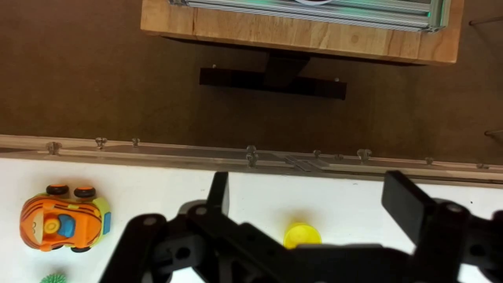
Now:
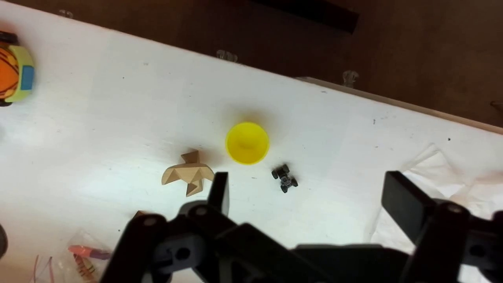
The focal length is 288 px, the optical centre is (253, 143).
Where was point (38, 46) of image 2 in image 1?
[112, 193]
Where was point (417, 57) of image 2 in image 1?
[406, 107]
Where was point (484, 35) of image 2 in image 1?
[458, 77]
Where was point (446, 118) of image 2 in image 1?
[464, 185]
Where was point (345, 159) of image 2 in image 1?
[388, 237]
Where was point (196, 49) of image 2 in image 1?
[207, 138]
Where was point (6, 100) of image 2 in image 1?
[91, 246]
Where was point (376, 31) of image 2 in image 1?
[364, 92]
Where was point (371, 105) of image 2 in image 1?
hidden
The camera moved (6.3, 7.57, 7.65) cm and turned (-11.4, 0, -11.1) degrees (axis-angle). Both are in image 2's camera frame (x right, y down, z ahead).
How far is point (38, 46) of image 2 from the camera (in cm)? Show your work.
In image 1: (112, 193)
Lens distortion: small
Corrected for the turn = (112, 193) rotated by (11.4, 0, 11.1) degrees = (111, 108)
Parallax in x = 111 - 38 = 73 px
Pixels from centre = 111 - 253 = -142 px
Depth = (focal length × move right - pixels from centre × move ahead) / parallax = (288 × 6.3 - (-142) × 7.65) / 73 = (1814.4 - (-1086.3)) / 73 = 2900.7 / 73 = 39.7 cm
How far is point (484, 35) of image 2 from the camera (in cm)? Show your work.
In image 1: (458, 77)
Lens distortion: small
Corrected for the turn = (458, 77) rotated by (11.4, 0, 11.1) degrees = (484, 58)
Parallax in y = 58 - 35 = 23 px
Pixels from centre = 58 - 143 = -85 px
Depth = (focal length × move down - pixels from centre × move ahead) / parallax = (288 × 7.57 - (-85) × 7.65) / 23 = (2180.16 - (-650.25)) / 23 = 2830.41 / 23 = 123.1 cm
